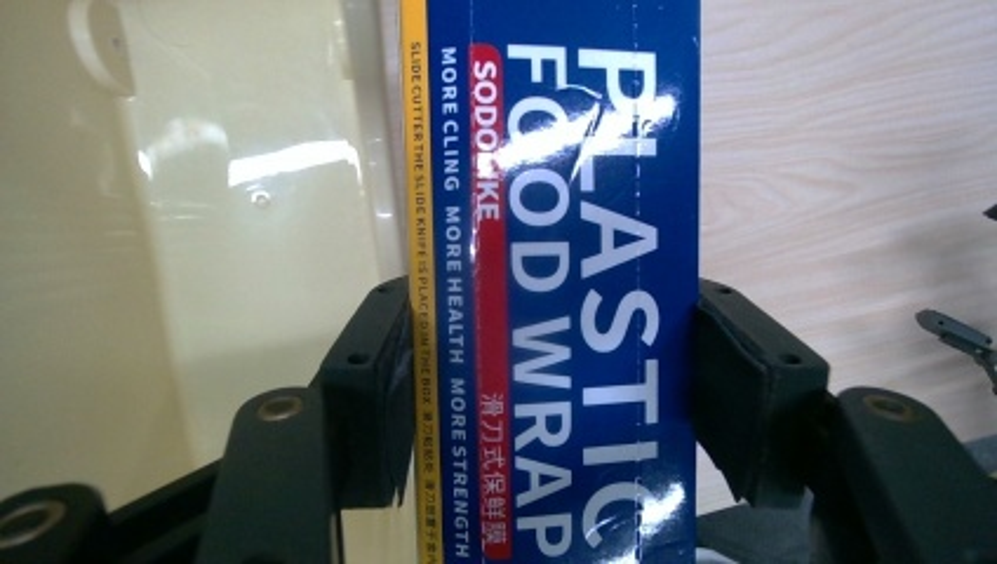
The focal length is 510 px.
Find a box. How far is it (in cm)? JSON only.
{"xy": [551, 85], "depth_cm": 8.4}
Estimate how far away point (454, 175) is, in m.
0.08
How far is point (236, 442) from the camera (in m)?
0.06
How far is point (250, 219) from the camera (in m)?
0.32
